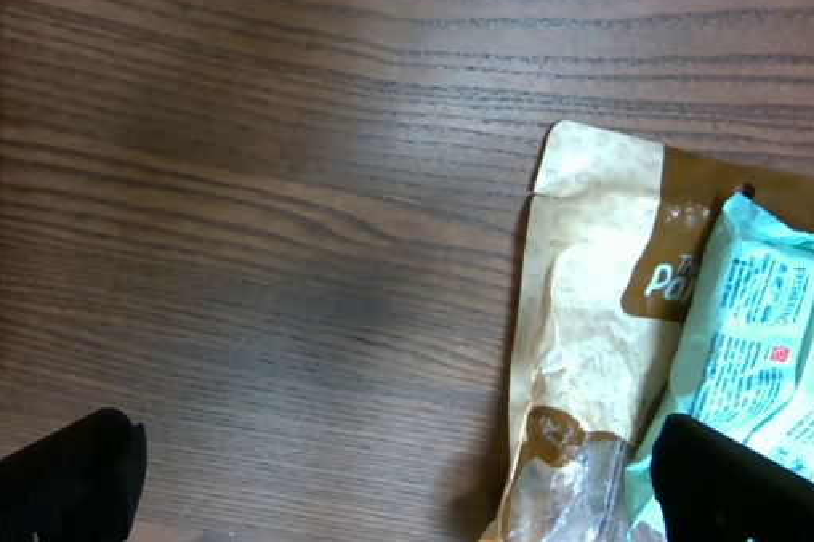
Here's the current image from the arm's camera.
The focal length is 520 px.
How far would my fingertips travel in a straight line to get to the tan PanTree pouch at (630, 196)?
Approximately 14.0 centimeters.
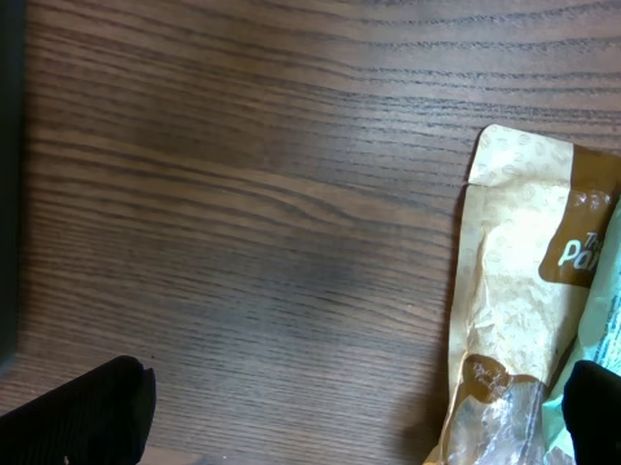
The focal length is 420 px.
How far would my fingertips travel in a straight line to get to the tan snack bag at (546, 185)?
Approximately 14.0 centimeters.
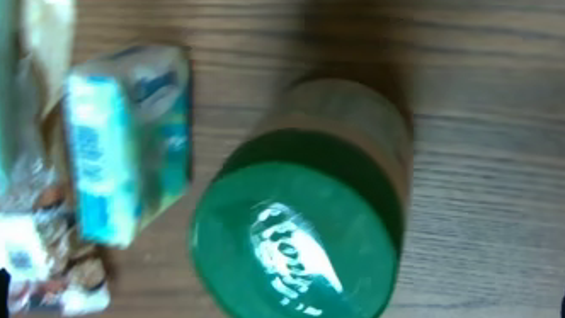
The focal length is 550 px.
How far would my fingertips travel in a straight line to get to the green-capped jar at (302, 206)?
Approximately 6.3 centimeters.
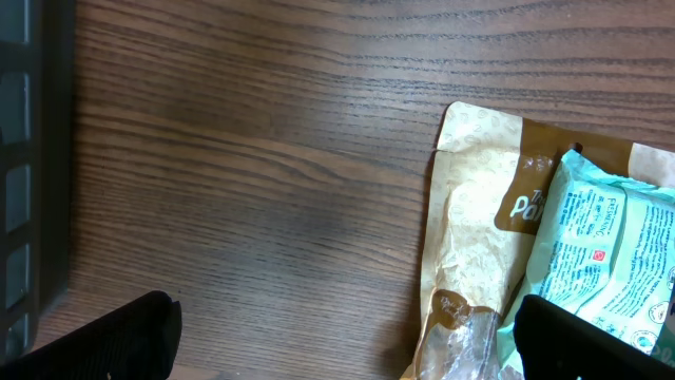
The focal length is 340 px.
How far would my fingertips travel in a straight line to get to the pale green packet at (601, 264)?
Approximately 15.8 centimeters.
